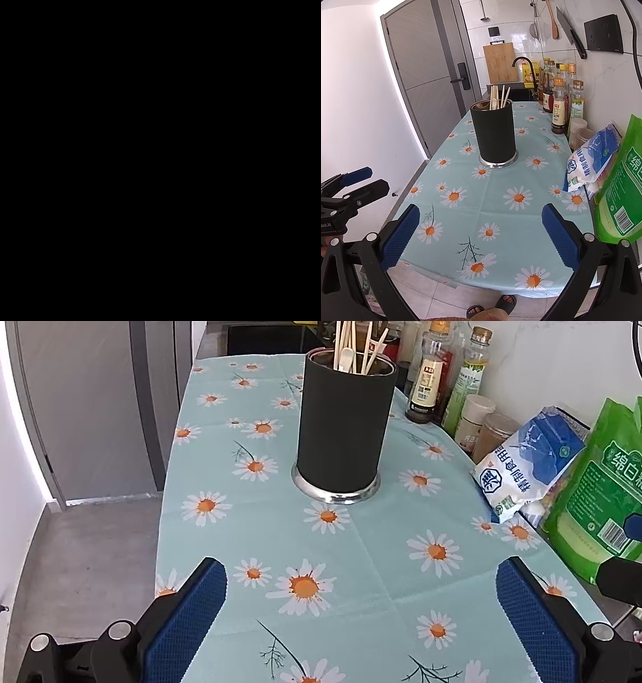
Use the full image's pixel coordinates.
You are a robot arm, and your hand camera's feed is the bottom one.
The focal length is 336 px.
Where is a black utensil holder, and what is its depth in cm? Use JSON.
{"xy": [343, 425], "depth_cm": 35.8}
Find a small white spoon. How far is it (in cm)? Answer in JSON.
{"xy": [346, 359], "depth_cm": 39.7}
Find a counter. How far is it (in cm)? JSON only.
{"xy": [363, 572], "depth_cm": 33.0}
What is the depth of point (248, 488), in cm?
40.4
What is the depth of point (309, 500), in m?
0.404
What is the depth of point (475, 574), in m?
0.346
